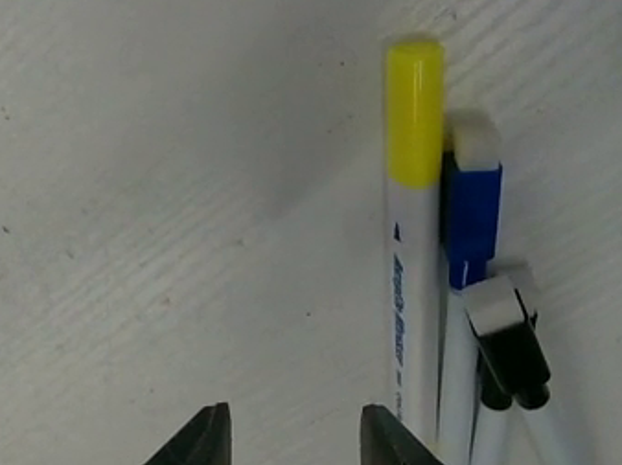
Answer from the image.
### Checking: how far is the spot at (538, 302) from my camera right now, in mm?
It's about 193 mm away.

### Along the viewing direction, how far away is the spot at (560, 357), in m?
0.201 m or so.

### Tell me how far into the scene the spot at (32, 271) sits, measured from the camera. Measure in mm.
191 mm.

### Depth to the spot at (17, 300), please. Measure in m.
Roughly 0.196 m from the viewpoint.

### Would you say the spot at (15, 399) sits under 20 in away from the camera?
Yep

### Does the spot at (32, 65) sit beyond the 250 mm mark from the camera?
Nope

